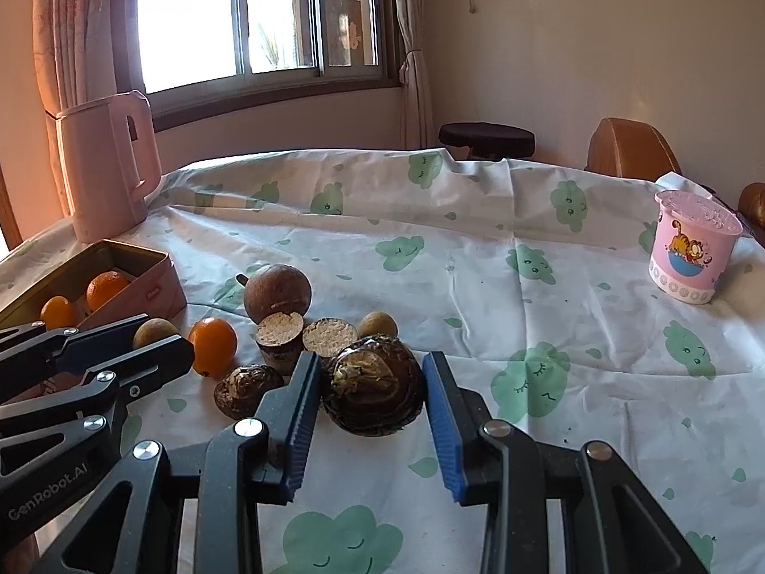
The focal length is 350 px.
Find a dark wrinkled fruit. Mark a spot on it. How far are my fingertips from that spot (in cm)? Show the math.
Where the fingertips would meet: pixel (371, 367), depth ≈ 12.9 cm
Dark wrinkled fruit: pixel (372, 386), depth ≈ 10.7 cm
Ahead = object depth − fingertip depth = 10.7 − 12.9 = -2.2 cm
Right of the fingertips ≈ 0.0 cm
Down from the fingertips ≈ 0.0 cm
Straight-line distance = √(ahead² + right² + down²) = √((-2.2)² + 0.0² + 0.0²) = 2.2 cm
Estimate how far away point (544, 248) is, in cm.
32.2
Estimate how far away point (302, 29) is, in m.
1.536
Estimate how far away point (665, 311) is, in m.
0.224
